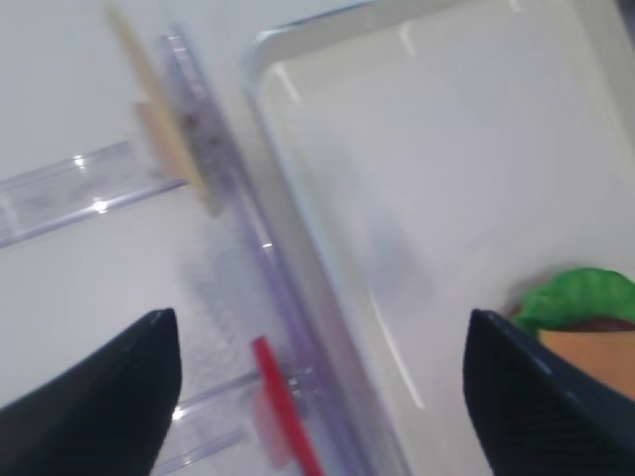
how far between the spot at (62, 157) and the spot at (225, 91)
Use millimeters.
99 millimeters
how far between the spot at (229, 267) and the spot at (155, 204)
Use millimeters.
56 millimeters
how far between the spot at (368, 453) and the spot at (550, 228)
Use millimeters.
186 millimeters
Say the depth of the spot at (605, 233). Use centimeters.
33.2 centimeters
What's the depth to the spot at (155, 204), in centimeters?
28.3 centimeters
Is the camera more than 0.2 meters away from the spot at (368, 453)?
Yes
